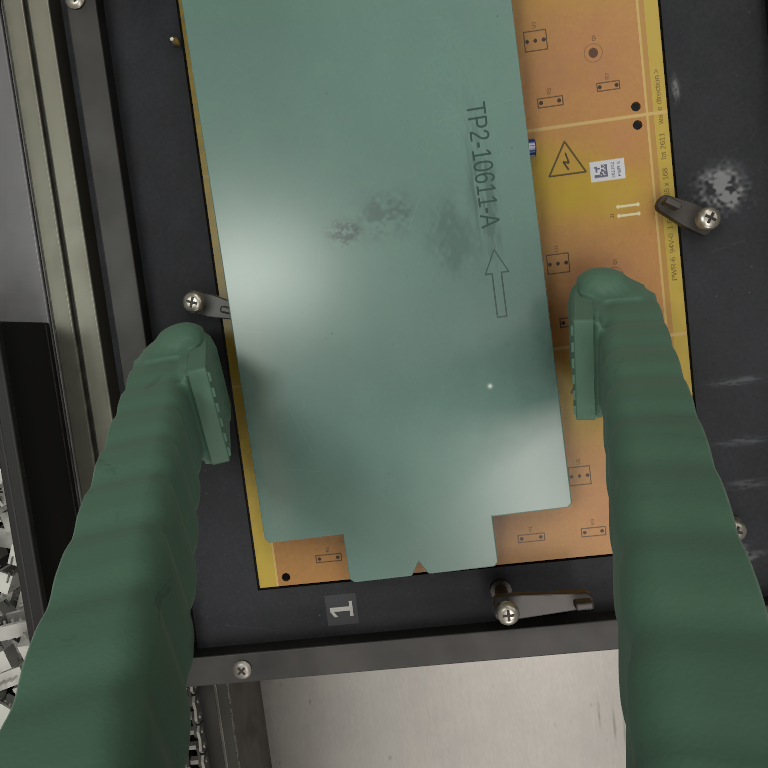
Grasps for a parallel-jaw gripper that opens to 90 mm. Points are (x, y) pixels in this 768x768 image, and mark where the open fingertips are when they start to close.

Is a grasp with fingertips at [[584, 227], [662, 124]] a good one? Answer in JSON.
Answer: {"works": false, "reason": "misses"}

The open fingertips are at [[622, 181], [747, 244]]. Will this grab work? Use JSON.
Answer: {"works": true}

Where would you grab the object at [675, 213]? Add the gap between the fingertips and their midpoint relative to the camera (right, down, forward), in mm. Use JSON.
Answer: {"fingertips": [[663, 254], [705, 172]], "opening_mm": 31, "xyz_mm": [106, -60, 231]}

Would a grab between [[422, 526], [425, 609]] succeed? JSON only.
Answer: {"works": false, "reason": "misses"}

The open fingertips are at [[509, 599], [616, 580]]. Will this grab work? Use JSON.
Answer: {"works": false, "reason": "finger_hits_object"}

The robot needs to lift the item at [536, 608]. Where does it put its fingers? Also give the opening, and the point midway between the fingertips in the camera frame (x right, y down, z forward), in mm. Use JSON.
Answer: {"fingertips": [[534, 549], [537, 632]], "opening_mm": 31, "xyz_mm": [56, 76, 242]}

